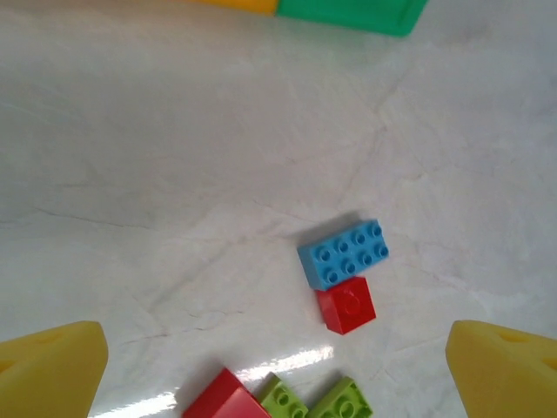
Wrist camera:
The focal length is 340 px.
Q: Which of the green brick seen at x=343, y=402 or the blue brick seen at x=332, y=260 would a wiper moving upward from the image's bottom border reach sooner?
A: the green brick
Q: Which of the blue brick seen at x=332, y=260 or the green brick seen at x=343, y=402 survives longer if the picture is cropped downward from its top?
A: the green brick
